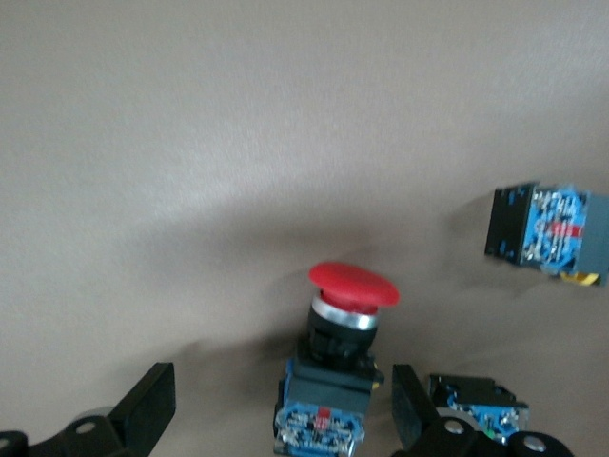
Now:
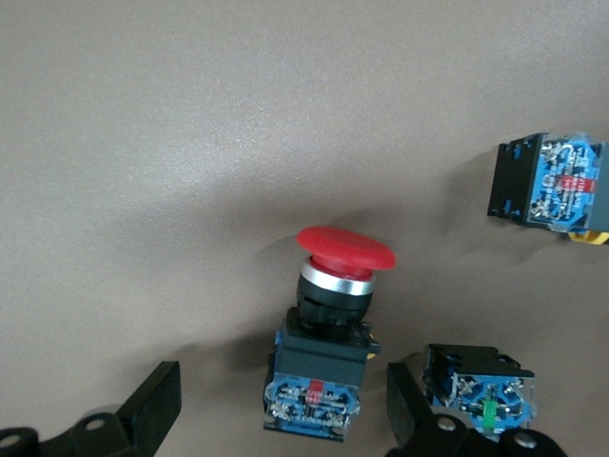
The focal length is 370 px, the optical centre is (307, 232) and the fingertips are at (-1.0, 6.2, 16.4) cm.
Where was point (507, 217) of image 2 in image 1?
[503, 257]
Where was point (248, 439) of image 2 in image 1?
out of view
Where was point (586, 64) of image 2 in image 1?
[573, 119]
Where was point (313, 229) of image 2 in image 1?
[323, 266]
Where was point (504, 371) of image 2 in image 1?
[500, 402]
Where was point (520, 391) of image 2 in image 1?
[516, 422]
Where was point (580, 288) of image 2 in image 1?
[572, 324]
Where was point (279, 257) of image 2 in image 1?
[288, 282]
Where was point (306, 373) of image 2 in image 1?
[315, 400]
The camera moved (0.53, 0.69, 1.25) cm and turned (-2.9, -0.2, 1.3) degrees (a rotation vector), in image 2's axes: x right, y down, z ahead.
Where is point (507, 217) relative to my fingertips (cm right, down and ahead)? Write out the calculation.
In image 1: (503, 257)
Lens distortion: small
Without the rotation = (503, 257) rotated by (2.9, 0.2, -1.3) degrees = (505, 234)
Shift in y = 234 - 217 = 17 px
Pixels from centre = 234 - 232 = 2 px
Depth = (focal length * move down - pixels from centre * move ahead) / shift = (370 * 0.69 - 2 * 1.25) / 17 = (255.3 - 2.5) / 17 = 252.8 / 17 = 14.9 cm
Right of the camera = (x - centre x) * depth / focal length = (507 - 307) * 14.9 / 370 = 8.1 cm
Down from the camera = (y - centre y) * depth / focal length = (217 - 232) * 14.9 / 370 = -0.6 cm
From the fingertips = (right, down, depth) - fingertips = (8.1, -0.6, 14.9) - (-1.0, 6.2, 16.4) = (9.1, -6.8, -1.5) cm
Is that point where the fingertips would close? no
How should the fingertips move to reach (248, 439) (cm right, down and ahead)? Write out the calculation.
In image 1: out of view, so can't triangulate
Depth by eye: about 17.1 cm
Right of the camera = (x - centre x) * depth / focal length = (248 - 307) * 17.1 / 370 = -2.7 cm
Down from the camera = (y - centre y) * depth / focal length = (439 - 232) * 17.1 / 370 = 9.6 cm
From the fingertips = (right, down, depth) - fingertips = (-2.7, 9.6, 17.1) - (-1.0, 6.2, 16.4) = (-1.7, 3.4, 0.7) cm
Is that point where the fingertips would close? no
